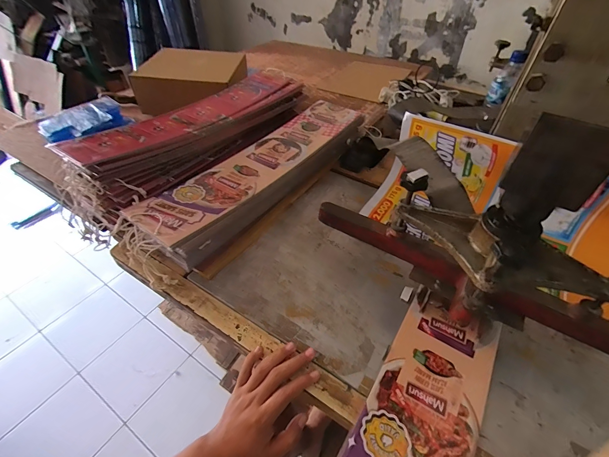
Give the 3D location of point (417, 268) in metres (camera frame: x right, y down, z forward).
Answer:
(0.171, 0.060, 0.472)

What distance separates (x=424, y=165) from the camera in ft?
1.620

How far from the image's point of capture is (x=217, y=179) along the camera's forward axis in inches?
22.79

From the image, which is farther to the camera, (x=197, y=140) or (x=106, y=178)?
(x=197, y=140)

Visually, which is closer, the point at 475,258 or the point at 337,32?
the point at 475,258

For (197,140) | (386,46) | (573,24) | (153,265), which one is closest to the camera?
(573,24)

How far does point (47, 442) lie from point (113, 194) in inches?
46.18

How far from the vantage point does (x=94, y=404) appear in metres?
1.178

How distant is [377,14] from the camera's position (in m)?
1.596

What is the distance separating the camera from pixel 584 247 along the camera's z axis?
0.552 m

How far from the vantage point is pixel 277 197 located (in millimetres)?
614

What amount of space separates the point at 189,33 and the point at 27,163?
165.0 cm

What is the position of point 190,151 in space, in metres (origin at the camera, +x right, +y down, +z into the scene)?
(-0.228, -0.154, 0.622)

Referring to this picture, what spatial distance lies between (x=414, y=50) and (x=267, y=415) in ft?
5.806

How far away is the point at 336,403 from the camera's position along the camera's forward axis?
0.379 m

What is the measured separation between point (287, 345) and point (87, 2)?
7.885 feet

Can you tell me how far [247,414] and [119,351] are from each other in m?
1.264

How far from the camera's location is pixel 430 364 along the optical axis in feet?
1.337

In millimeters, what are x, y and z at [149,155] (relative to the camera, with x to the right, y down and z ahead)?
(-282, -133, 563)

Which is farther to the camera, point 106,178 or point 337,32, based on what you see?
point 337,32

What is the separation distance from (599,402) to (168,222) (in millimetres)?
629

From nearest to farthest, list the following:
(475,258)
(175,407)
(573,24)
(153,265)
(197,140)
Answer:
1. (573,24)
2. (475,258)
3. (153,265)
4. (197,140)
5. (175,407)

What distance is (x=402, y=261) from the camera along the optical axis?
1.764ft
